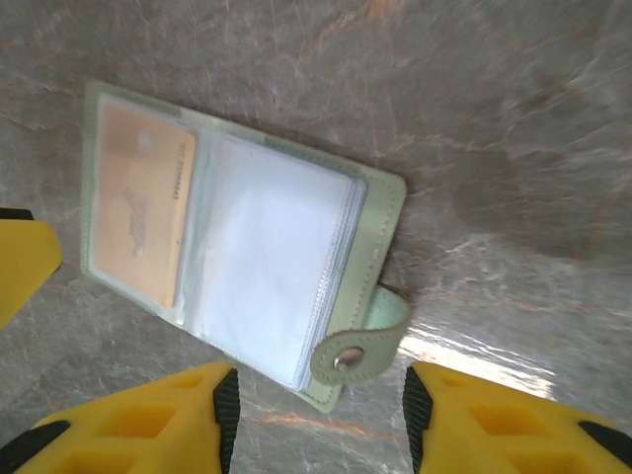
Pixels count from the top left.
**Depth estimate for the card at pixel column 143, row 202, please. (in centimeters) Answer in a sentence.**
From the lens, the card at pixel column 143, row 202 is about 18.1 cm away.

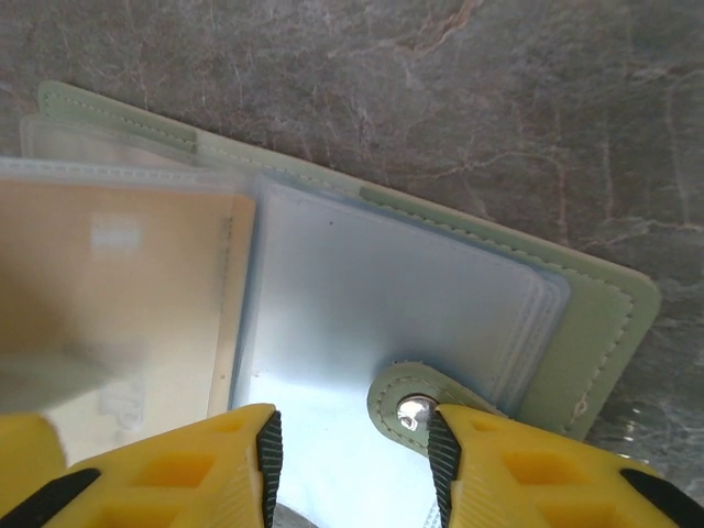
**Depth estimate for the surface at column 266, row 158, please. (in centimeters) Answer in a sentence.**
From the lens, the surface at column 266, row 158 is about 10.0 cm away.

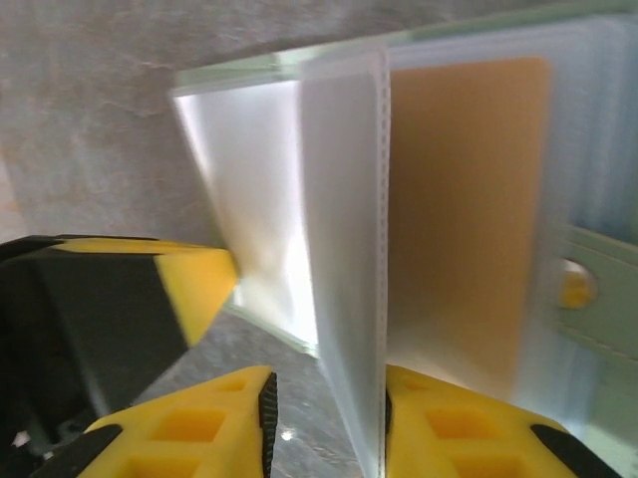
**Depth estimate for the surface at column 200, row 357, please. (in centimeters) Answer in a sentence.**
From the lens, the surface at column 200, row 357 is about 23.1 cm away.

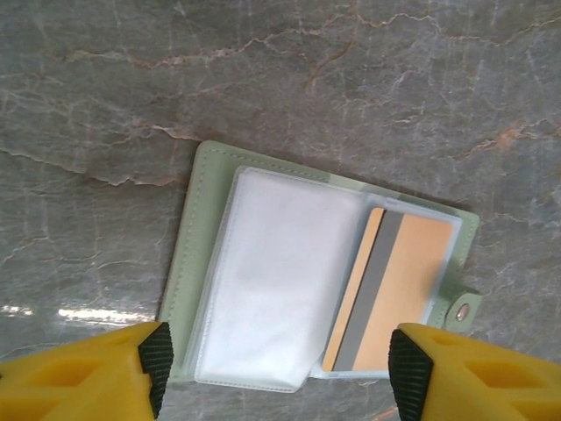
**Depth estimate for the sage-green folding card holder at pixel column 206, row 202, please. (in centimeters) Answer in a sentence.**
From the lens, the sage-green folding card holder at pixel column 206, row 202 is about 14.1 cm away.

